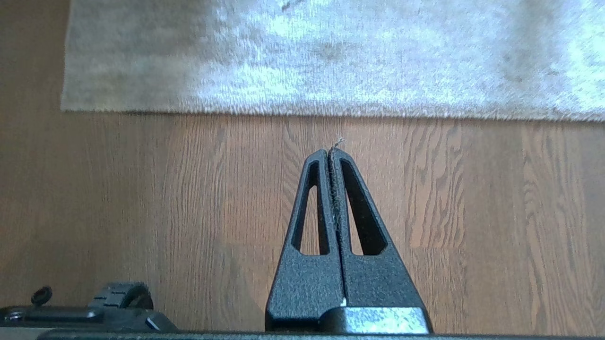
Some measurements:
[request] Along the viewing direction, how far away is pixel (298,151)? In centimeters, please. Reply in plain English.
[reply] Pixel (298,151) appears at a camera distance of 62.7 centimeters.
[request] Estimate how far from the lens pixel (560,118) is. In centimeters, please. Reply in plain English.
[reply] Relative to the camera, pixel (560,118) sits at a depth of 63.4 centimeters.
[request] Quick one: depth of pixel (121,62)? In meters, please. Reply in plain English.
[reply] Pixel (121,62) lies at roughly 0.644 meters from the camera.
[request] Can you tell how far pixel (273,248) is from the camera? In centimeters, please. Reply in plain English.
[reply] Pixel (273,248) lies at roughly 60.5 centimeters from the camera.
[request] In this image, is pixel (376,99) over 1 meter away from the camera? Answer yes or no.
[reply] no
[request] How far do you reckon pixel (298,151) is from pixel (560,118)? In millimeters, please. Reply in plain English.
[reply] The distance from pixel (298,151) to pixel (560,118) is 552 millimeters.
